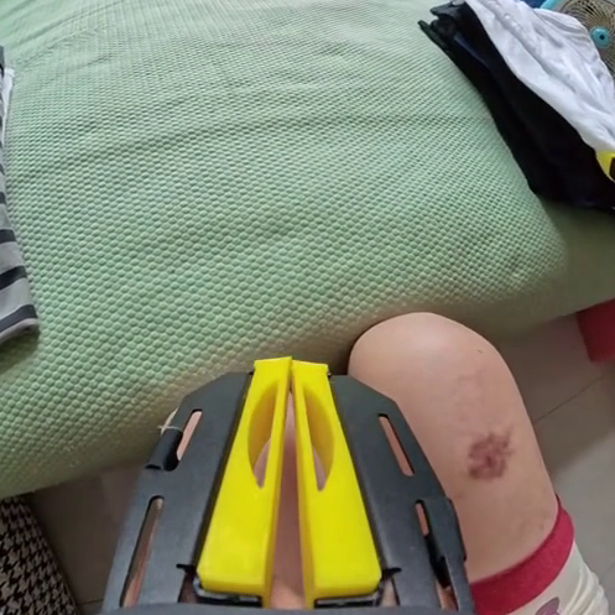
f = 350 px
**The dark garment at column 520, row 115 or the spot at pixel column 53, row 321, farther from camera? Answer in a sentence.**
Of the two, the dark garment at column 520, row 115 and the spot at pixel column 53, row 321, the farther is the dark garment at column 520, row 115.

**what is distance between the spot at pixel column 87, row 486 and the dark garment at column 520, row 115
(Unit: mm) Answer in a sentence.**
The spot at pixel column 87, row 486 and the dark garment at column 520, row 115 sit about 1041 mm from each other.

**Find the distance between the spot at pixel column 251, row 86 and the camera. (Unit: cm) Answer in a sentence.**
From where the picture was taken, the spot at pixel column 251, row 86 is about 38.9 cm away.

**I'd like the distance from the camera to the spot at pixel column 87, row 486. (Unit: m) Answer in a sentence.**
The range from the camera to the spot at pixel column 87, row 486 is 0.603 m.

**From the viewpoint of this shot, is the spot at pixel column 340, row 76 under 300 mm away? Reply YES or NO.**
NO.

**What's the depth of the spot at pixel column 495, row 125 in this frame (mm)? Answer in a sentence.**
The spot at pixel column 495, row 125 is at a depth of 465 mm.

